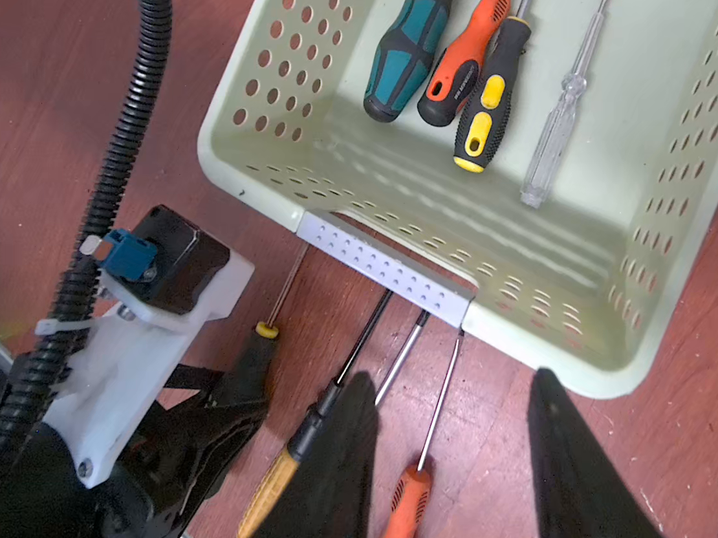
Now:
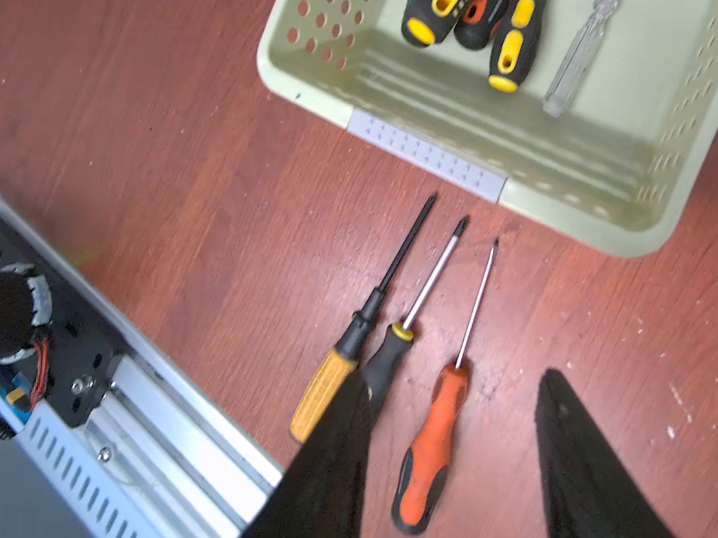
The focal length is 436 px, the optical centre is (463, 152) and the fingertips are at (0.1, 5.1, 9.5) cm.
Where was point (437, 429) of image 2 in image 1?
out of view
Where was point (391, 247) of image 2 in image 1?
[351, 331]
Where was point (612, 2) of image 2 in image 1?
[581, 82]
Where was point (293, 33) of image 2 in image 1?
[241, 115]
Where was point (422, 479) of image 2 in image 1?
out of view
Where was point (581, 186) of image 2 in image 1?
[553, 276]
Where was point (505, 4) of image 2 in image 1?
[473, 81]
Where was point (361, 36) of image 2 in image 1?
[320, 103]
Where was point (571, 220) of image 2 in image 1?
[539, 352]
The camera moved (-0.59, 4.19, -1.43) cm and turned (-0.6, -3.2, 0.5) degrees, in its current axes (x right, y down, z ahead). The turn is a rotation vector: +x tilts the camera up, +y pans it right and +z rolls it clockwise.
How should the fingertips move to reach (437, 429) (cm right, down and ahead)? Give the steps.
Same point in image 1: out of view, so can't triangulate
Depth ≈ 24.8 cm
Right of the camera ≈ -1.5 cm
Down from the camera ≈ 14.7 cm
From the fingertips = (right, down, depth) − fingertips = (-1.5, 14.7, 24.8) − (0.1, 5.1, 9.5) = (-1.6, 9.6, 15.3) cm
Between the fingers? no
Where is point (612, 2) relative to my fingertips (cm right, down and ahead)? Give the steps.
Same point in image 1: (581, 82)
Lens distortion: small, but non-square pixels can throw off triangulation
Depth ≈ 25.4 cm
Right of the camera ≈ 8.7 cm
Down from the camera ≈ -8.1 cm
From the fingertips = (right, down, depth) − fingertips = (8.7, -8.1, 25.4) − (0.1, 5.1, 9.5) = (8.6, -13.2, 15.9) cm
Between the fingers? no
